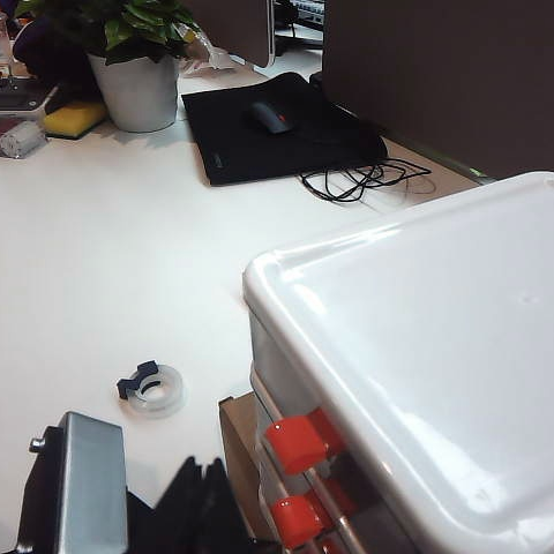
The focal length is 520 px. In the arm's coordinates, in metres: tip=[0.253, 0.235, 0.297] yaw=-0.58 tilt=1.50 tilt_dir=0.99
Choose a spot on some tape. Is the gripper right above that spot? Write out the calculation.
Tape: pixel (154, 389)
Going straight down, the gripper lands: below the image
Gap right in the image ≈ -0.088 m
Gap up in the image ≈ 0.270 m
Image right, in the arm's axes = (cos(yaw), sin(yaw)) = (cos(-0.58), sin(-0.58)) = (0.836, -0.548)
Image up, in the arm's axes = (-sin(yaw), cos(yaw)) = (0.548, 0.836)
Move = gap right × image right + gap up × image up = -0.088 × (0.836, -0.548) + 0.270 × (0.548, 0.836) = (0.074, 0.274) m
Target = tip + move = (0.253, 0.235) + (0.074, 0.274) = (0.327, 0.509) m
Distance to move = √(0.074² + 0.274²) = 0.284 m
Lined up (within 0.02 m)? 0.284 ≥ 0.02, so no
